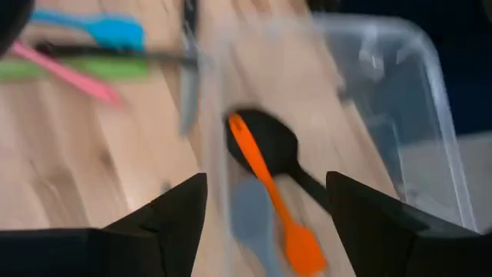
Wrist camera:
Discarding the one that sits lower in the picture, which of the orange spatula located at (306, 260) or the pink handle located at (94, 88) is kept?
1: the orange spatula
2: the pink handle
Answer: 2: the pink handle
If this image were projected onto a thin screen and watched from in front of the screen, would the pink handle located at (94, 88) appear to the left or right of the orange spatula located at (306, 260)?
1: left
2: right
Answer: 1: left
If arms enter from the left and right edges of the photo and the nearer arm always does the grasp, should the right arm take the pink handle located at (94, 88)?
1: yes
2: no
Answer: 2: no
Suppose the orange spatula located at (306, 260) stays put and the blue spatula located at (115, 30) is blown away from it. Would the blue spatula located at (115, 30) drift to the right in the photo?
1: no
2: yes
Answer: 1: no
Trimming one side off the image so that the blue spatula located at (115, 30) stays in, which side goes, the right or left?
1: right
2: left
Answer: 1: right
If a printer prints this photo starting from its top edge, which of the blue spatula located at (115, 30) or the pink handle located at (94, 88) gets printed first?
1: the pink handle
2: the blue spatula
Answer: 2: the blue spatula
